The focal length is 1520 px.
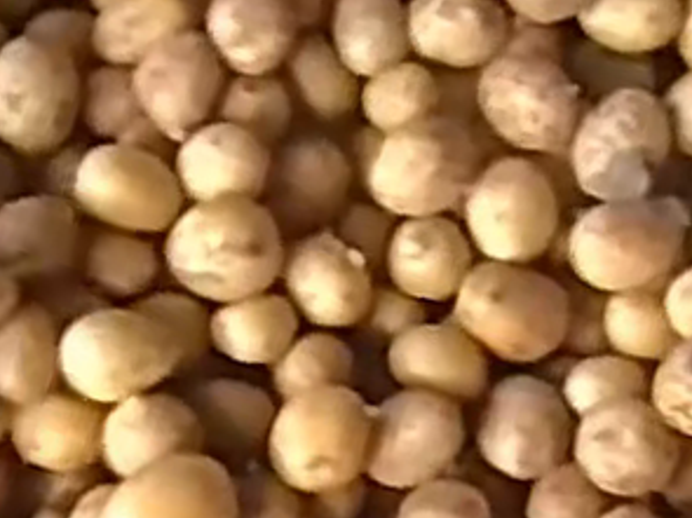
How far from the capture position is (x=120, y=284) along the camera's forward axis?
0.52 meters

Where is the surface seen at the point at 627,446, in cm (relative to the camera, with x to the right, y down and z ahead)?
(9.1, 6.0, 48.7)

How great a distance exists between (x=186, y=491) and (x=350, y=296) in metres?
0.09

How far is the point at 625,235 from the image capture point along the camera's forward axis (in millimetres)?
521

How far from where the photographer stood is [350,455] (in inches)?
19.11

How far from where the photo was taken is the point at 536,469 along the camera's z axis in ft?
1.64

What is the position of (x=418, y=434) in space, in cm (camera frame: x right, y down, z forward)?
(2.4, 5.7, 49.3)

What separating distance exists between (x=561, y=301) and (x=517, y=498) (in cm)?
7.0

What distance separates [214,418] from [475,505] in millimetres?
90

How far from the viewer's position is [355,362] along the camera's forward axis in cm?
52.7

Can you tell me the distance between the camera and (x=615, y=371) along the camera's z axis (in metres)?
0.51

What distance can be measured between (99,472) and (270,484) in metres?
0.06

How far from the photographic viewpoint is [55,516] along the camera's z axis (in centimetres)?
49.5

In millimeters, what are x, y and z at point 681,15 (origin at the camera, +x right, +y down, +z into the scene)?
(121, -88, 548)

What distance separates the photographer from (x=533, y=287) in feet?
1.71

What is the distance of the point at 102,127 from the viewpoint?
54.2cm

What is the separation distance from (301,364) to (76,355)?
0.07 meters
